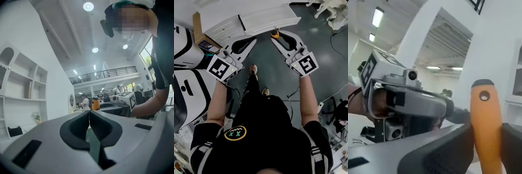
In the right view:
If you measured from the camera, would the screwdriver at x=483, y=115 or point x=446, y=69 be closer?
the screwdriver at x=483, y=115
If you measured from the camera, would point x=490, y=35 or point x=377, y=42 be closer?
point x=490, y=35
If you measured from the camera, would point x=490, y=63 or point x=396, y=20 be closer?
point x=490, y=63
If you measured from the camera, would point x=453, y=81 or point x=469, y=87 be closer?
point x=469, y=87
